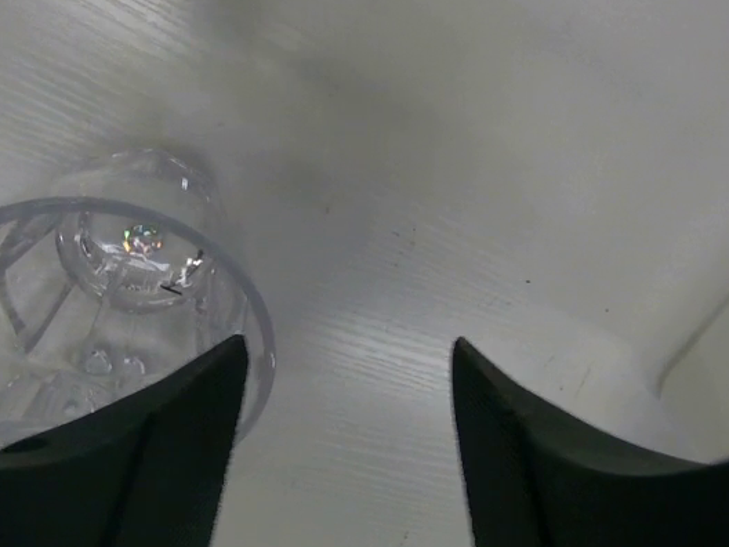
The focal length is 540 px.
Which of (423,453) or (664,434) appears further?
(664,434)

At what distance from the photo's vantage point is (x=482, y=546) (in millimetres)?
103

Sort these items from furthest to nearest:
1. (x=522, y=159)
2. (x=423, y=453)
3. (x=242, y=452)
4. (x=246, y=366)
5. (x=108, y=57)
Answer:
(x=423, y=453), (x=242, y=452), (x=522, y=159), (x=108, y=57), (x=246, y=366)

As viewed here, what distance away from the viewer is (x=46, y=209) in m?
0.194

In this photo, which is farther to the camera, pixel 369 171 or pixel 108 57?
pixel 369 171

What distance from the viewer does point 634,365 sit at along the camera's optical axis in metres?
0.294

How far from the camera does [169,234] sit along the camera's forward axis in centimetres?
20.7

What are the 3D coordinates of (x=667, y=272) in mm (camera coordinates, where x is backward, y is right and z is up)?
(-270, 152, 0)

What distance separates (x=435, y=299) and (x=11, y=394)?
0.599ft

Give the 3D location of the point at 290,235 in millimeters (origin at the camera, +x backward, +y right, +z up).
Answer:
(-218, -30, 15)

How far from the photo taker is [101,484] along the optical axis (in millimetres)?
68

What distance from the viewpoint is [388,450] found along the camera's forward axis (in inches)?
11.06

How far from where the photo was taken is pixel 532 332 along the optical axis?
267mm

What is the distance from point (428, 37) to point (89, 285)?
158 millimetres

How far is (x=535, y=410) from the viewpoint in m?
0.094

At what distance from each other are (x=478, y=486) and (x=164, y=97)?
0.159 metres

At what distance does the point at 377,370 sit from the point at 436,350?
1.18 inches

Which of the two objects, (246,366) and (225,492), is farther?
(225,492)

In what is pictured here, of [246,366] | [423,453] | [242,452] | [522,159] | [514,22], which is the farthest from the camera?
[423,453]

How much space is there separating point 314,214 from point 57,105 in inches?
3.76

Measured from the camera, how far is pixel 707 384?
0.273 meters

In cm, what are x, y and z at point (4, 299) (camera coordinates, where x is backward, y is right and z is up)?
(-20.4, -13.6, -1.0)

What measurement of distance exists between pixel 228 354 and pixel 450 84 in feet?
0.445
